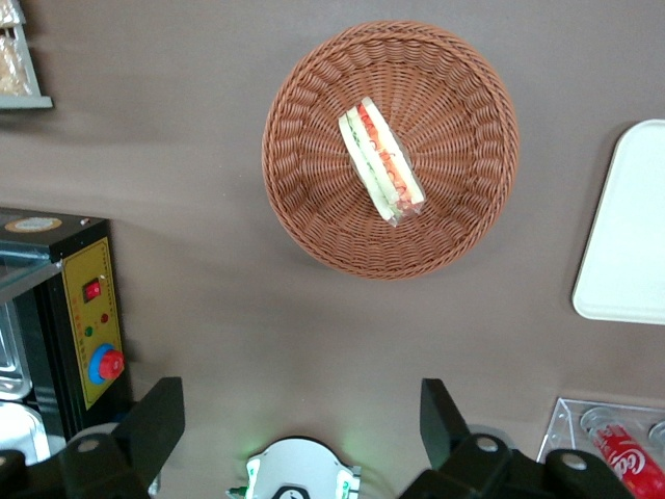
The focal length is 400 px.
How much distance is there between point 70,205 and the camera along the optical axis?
1.888 feet

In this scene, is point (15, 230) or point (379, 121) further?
point (15, 230)

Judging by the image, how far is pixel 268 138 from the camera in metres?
0.466

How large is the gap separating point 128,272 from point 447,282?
47.4 centimetres

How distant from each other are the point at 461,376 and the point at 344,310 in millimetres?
214

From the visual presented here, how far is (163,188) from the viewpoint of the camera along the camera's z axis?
1.821 feet

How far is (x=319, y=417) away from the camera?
67.8cm

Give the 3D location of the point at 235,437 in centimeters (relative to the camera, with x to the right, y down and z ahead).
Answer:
(-17.7, 32.2, 71.0)

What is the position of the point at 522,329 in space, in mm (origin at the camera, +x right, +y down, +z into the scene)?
(273, 108, 588)

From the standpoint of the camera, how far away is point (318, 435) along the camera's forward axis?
0.692 meters

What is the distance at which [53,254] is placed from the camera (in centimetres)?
47.6

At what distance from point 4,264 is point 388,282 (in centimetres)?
48.3

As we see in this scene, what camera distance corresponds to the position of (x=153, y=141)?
0.533 meters

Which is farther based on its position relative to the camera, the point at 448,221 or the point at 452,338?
the point at 452,338

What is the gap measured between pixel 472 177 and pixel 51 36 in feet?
1.800

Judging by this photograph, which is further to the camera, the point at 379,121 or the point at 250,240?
the point at 250,240

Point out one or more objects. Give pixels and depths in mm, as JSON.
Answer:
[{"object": "cream-beige tray", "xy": [629, 229], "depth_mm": 523}, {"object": "round reddish-brown basket", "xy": [313, 198], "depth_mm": 531}, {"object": "sandwich", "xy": [381, 163], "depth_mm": 425}, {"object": "black control box", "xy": [89, 333], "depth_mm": 558}]

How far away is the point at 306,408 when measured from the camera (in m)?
0.673
